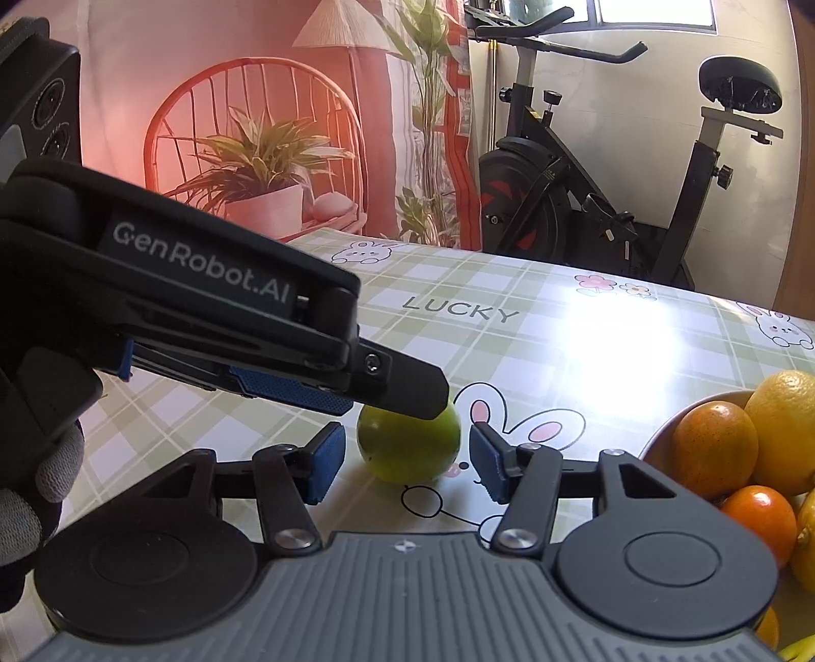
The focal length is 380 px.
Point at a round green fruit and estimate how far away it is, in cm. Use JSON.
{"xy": [403, 449], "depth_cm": 12.8}
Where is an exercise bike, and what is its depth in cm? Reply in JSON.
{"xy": [533, 177], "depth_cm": 102.0}
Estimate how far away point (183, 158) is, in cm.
47.7
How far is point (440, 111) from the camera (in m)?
0.874
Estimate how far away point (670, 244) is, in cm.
73.7
